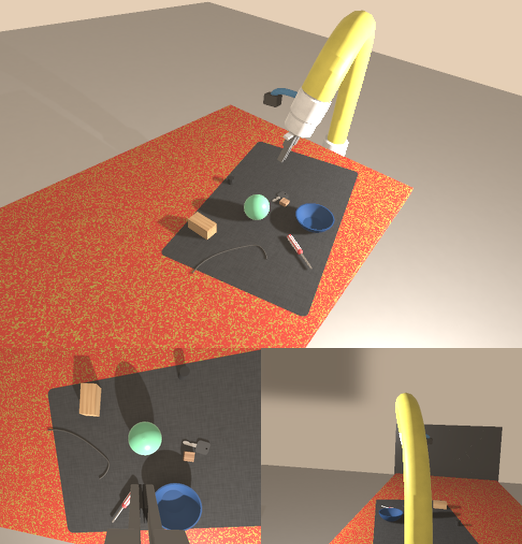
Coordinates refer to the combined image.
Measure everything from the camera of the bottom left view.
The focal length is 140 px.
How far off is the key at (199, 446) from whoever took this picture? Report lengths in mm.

300 millimeters

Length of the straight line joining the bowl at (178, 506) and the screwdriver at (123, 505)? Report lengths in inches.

4.9 inches

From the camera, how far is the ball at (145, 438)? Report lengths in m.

0.252 meters

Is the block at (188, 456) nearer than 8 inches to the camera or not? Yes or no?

no

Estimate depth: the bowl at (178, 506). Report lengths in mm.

314 millimeters

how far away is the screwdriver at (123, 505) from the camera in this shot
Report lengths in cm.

32.4 centimeters

